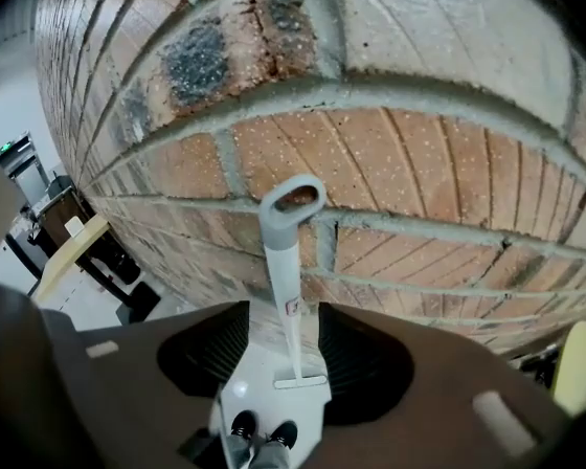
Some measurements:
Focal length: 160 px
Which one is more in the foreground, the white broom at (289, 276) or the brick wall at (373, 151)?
The brick wall
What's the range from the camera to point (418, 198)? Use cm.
6.4 centimetres
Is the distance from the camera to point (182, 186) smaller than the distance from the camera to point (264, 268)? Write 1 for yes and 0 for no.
1
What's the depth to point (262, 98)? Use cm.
5.6 centimetres
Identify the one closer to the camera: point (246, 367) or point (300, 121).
Point (300, 121)
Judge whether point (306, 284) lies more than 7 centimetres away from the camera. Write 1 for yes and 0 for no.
1
